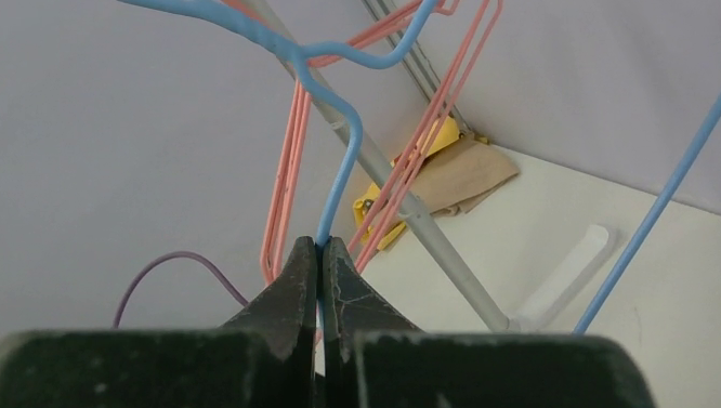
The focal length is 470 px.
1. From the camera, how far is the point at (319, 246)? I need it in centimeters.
13.3 cm from the camera.
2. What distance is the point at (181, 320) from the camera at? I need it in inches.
Depth: 32.1 in.
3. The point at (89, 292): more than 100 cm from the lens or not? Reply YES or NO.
NO
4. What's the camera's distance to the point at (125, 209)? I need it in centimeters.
71.1 cm.
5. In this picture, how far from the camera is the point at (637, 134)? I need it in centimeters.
56.8 cm.
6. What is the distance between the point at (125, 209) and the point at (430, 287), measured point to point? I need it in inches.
Approximately 19.3 in.
